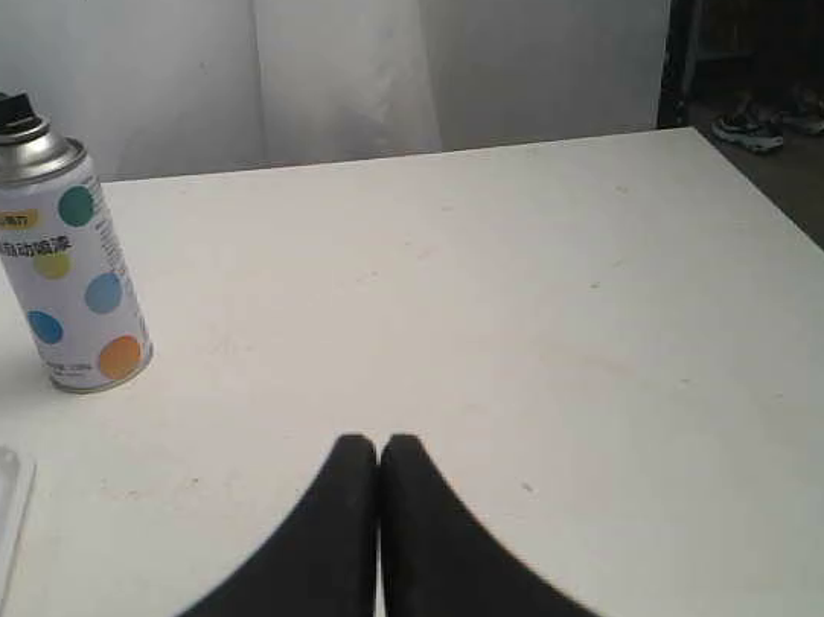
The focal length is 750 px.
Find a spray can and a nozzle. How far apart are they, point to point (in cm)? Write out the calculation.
Spray can: at (64, 279), depth ≈ 40.0 cm
Nozzle: at (8, 110), depth ≈ 37.1 cm
Gap in the image plane ≈ 8.3 cm
Depth gap = 40.0 − 37.1 = 2.9 cm
Distance = √(gap in the image plane² + depth gap²) = √(8.3² + 2.9²) = 8.8 cm
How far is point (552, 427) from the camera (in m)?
0.396
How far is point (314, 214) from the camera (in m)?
0.632
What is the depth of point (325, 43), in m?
0.784
